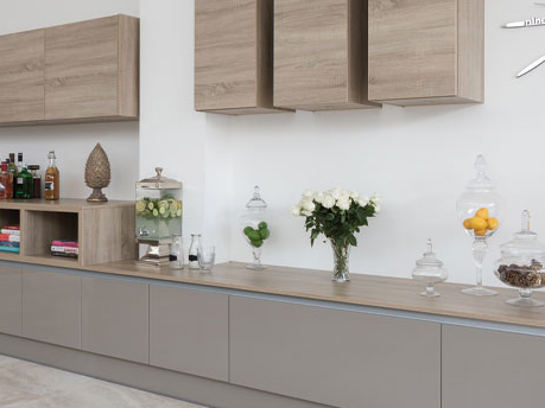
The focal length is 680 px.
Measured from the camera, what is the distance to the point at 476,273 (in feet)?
10.1

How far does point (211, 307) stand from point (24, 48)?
2284mm

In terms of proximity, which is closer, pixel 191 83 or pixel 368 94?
pixel 368 94

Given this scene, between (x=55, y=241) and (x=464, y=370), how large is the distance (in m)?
2.61

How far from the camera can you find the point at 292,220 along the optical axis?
378 cm

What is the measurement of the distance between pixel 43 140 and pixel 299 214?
2433 mm

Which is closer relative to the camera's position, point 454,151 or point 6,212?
point 454,151

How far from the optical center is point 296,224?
12.4 ft

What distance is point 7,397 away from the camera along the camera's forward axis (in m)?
3.43

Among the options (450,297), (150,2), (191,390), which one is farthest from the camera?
(150,2)

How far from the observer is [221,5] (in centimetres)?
356

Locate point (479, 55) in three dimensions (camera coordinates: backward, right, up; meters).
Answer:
(-3.09, 0.93, 0.67)

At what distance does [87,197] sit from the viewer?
467cm

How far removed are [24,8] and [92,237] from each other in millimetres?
2148

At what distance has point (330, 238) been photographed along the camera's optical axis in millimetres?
3262

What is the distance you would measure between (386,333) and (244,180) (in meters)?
1.50

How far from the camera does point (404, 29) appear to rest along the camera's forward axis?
2.97 metres

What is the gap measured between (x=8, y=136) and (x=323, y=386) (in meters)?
3.34

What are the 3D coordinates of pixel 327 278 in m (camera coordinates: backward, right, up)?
(-3.39, 0.27, -0.37)

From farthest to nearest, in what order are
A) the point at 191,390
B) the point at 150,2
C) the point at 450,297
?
the point at 150,2 > the point at 191,390 > the point at 450,297

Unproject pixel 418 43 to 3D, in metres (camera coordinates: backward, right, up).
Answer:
(-2.93, 0.62, 0.69)

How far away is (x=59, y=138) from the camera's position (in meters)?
4.78

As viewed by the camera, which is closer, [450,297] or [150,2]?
[450,297]
